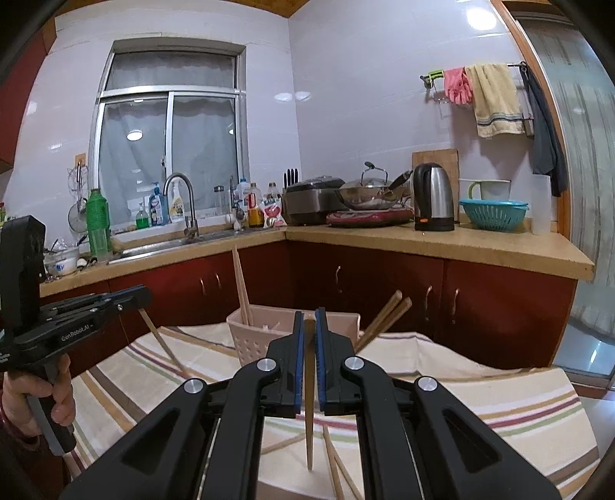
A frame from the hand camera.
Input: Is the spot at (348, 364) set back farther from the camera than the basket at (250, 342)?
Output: no
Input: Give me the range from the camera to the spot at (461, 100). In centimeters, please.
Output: Roughly 66.3 cm from the viewpoint.
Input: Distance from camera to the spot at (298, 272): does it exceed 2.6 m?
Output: no
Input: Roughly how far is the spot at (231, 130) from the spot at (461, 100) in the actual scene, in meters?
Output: Straight line: 1.550 m.
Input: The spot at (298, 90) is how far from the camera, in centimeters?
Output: That's 158.0 cm.
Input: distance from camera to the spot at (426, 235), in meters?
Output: About 0.634 m from the camera.
